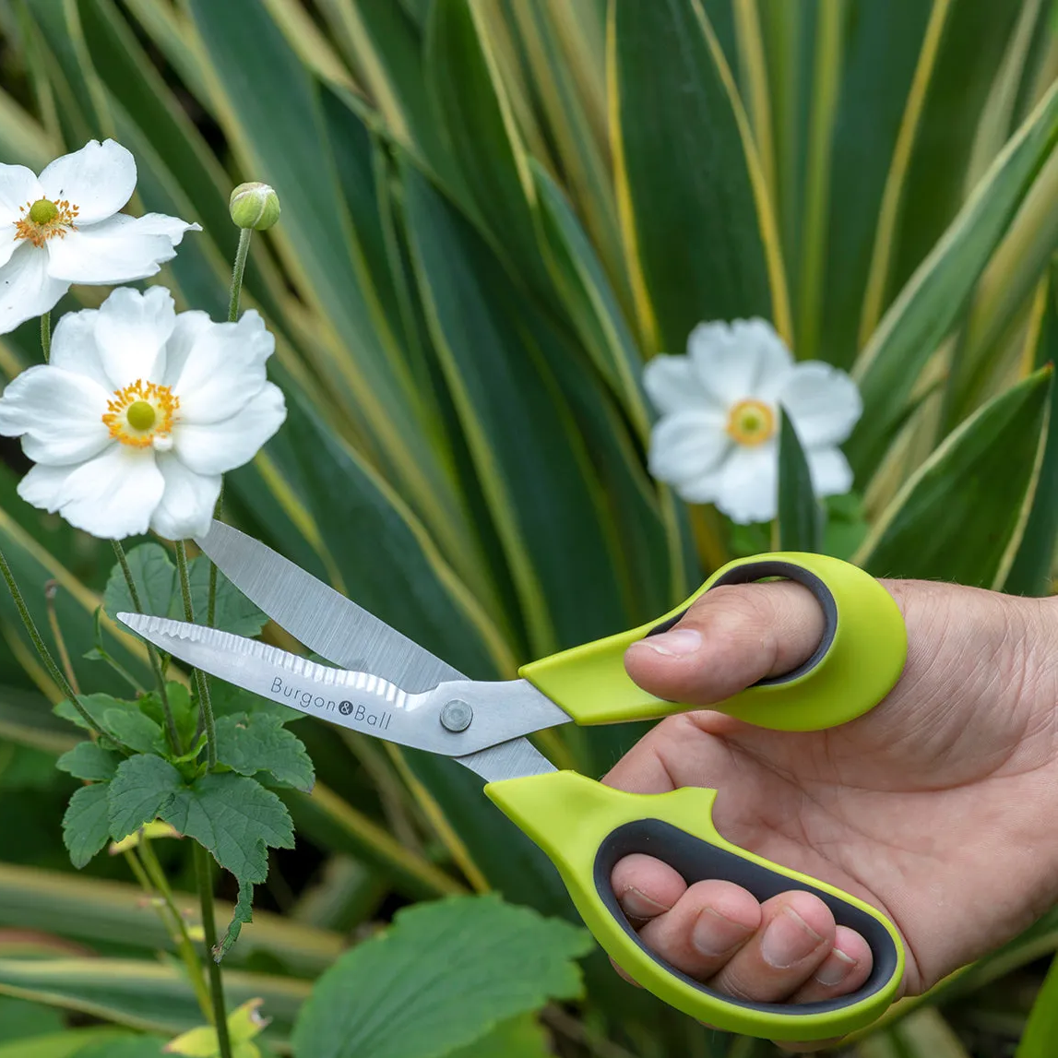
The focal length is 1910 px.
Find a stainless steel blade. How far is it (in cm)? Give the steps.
Position in the image: (359, 691)
Opposite edges: (118, 619), (564, 719)
Span in pixels = sqrt((564 - 118)^2 + (719 - 619)^2) = 457 px
Real span: about 12.2 cm
Depth = focal length * real span / span in pixels = 1910 * 12.2 / 457 = 51.0 cm
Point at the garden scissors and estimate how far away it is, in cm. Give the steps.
Position in the image: (579, 695)
Opposite edges: (118, 618), (897, 935)
Span in pixels = sqrt((897 - 118)^2 + (935 - 618)^2) = 841 px
Real span: about 23.5 cm
Depth = focal length * real span / span in pixels = 1910 * 23.5 / 841 = 53.4 cm
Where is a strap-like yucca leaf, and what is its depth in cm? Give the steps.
Position in the image: (967, 496)
Opposite edges: (905, 576), (1051, 372)
Span in pixels = sqrt((1051 - 905)^2 + (576 - 372)^2) = 251 px
Real span: about 9.1 cm
Depth = focal length * real span / span in pixels = 1910 * 9.1 / 251 = 69.2 cm
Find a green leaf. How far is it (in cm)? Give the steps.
Position in the image: (431, 987)
Opposite edges: (297, 1050), (570, 924)
Span in pixels = sqrt((570 - 297)^2 + (1050 - 924)^2) = 301 px
Real span: about 9.6 cm
Depth = focal length * real span / span in pixels = 1910 * 9.6 / 301 = 60.9 cm
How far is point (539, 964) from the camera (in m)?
0.615
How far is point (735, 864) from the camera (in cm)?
54.9
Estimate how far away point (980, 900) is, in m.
0.592
